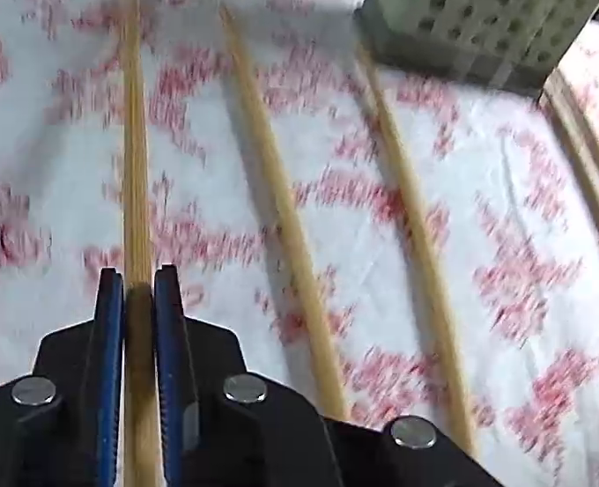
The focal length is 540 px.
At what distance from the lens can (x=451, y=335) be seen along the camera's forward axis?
7.65 inches

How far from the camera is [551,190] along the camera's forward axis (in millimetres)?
271

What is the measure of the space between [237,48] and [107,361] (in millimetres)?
198

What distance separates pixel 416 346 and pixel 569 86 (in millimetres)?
267

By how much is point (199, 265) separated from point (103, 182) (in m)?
0.05

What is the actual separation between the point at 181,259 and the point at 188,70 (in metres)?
0.10

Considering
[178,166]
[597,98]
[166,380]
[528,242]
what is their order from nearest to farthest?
1. [166,380]
2. [178,166]
3. [528,242]
4. [597,98]

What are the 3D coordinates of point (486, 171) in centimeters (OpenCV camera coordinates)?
(9.5, -3.2, 26.0)

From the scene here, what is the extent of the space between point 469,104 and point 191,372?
25.4 cm

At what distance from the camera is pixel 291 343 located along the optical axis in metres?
0.17

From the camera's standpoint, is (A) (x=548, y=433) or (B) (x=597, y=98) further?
(B) (x=597, y=98)

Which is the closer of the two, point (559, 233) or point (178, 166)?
point (178, 166)

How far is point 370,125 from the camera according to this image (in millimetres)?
248

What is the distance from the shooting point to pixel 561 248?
249 mm

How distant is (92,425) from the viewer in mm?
68

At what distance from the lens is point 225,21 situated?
10.10 inches

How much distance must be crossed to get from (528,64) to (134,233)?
0.27 meters

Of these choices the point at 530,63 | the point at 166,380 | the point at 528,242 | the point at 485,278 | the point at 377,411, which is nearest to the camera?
the point at 166,380

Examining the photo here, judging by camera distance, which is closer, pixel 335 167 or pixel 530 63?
pixel 335 167

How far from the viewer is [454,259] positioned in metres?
0.22

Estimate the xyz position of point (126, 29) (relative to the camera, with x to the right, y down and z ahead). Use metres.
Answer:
(-0.078, -0.099, 0.228)

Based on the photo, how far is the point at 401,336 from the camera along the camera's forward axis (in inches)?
7.51

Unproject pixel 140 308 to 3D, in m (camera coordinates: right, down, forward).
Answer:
(-0.035, 0.015, 0.120)
